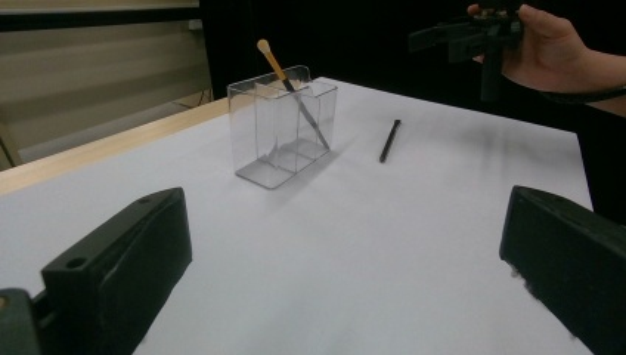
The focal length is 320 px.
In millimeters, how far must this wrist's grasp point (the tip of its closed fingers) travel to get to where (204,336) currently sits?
150

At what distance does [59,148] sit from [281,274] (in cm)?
150.1

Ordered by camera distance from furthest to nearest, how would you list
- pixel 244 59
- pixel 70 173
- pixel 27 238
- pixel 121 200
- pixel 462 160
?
pixel 244 59 > pixel 462 160 > pixel 70 173 > pixel 121 200 > pixel 27 238

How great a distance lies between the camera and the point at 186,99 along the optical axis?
1.815 m

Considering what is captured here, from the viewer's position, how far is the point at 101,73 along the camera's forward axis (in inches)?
53.84

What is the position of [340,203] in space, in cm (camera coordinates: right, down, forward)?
(2.8, 2.6, 33.2)

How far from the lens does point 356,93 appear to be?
64.5cm

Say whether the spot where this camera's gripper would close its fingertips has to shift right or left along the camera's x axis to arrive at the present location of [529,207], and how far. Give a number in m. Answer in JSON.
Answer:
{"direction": "right", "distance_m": 0.043}

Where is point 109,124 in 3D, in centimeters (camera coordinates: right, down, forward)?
(-94.4, -24.5, 147.5)

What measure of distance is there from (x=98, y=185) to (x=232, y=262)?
0.607 ft

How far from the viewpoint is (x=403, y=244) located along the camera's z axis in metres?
0.285

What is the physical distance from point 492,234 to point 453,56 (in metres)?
0.196

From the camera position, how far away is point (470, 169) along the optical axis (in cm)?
41.0

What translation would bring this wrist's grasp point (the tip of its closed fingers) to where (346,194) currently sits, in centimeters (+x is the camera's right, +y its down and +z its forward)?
(2.6, 1.0, 23.3)

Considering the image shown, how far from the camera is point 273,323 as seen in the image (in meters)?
0.213

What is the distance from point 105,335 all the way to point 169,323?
173 millimetres

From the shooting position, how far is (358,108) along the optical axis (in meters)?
0.574

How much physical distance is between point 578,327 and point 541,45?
0.426 meters

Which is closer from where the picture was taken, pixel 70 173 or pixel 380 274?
pixel 380 274

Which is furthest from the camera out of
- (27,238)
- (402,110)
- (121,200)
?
(402,110)

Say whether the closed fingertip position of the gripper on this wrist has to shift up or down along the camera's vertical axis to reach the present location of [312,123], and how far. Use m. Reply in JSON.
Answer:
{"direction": "up", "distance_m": 0.068}

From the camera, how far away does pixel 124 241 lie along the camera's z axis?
6.4cm

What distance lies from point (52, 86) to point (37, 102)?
0.081 metres

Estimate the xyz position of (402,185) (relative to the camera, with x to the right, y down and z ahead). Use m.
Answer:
(0.102, 0.009, 0.369)

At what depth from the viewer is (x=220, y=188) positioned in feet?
1.114

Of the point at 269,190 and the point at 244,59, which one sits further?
the point at 244,59

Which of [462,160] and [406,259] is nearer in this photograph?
[406,259]
